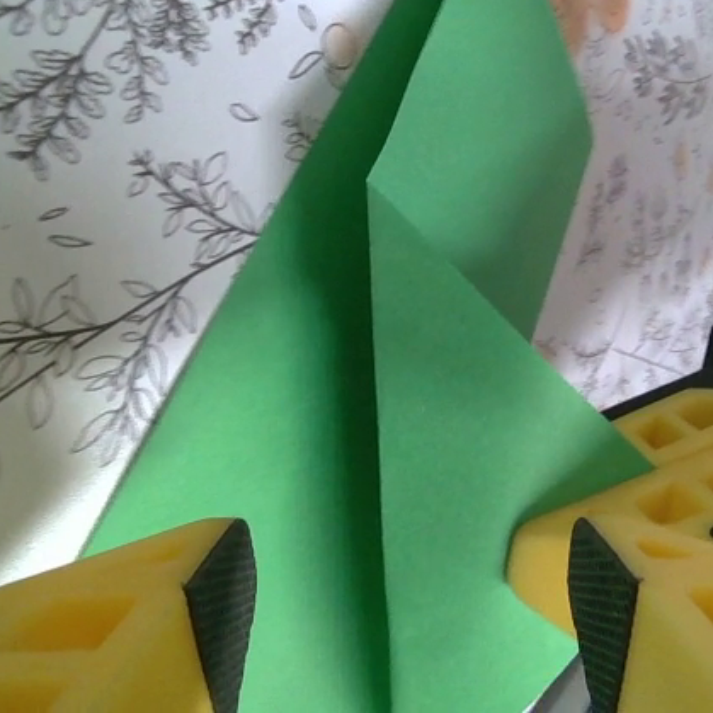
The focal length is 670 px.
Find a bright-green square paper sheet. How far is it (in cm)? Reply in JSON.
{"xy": [390, 504], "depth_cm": 12.4}
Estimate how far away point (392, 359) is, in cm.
12.1
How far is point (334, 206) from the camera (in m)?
0.132
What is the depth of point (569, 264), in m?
0.227
